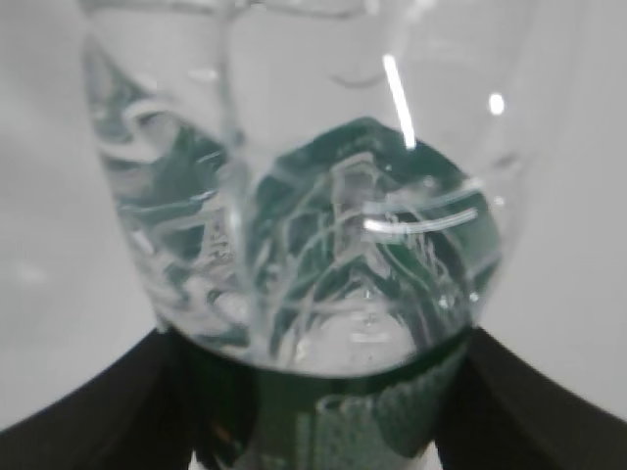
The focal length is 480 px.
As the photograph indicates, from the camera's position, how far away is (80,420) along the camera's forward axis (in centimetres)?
6.8

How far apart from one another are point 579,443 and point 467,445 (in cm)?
2.8

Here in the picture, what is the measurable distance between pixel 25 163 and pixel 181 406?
0.423ft

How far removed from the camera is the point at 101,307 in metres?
0.228

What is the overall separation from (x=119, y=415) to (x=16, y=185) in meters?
0.138

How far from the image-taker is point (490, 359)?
0.087m

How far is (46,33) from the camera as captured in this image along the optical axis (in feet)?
0.568

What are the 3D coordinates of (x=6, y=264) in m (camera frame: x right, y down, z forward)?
(-0.113, 0.017, 0.178)

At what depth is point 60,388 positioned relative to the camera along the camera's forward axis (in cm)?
21.4

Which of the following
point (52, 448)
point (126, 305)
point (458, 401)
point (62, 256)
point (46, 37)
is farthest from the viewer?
point (126, 305)

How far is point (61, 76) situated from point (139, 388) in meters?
0.148

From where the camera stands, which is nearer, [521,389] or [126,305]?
[521,389]

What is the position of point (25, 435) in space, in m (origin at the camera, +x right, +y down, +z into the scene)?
(-0.038, 0.029, 0.064)

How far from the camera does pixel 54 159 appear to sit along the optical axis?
18.7 cm

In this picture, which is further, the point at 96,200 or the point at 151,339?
the point at 96,200

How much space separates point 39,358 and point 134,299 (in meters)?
0.056

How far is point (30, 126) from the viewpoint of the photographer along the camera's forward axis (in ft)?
0.575

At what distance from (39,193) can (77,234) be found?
0.089 ft

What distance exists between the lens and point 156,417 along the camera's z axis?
0.079m

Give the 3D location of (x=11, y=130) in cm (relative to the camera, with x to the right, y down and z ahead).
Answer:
(-10.6, -3.0, 16.9)

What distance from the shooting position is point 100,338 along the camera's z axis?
23.0 centimetres

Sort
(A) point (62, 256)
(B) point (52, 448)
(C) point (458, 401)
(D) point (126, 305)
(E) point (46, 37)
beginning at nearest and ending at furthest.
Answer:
1. (B) point (52, 448)
2. (C) point (458, 401)
3. (E) point (46, 37)
4. (A) point (62, 256)
5. (D) point (126, 305)
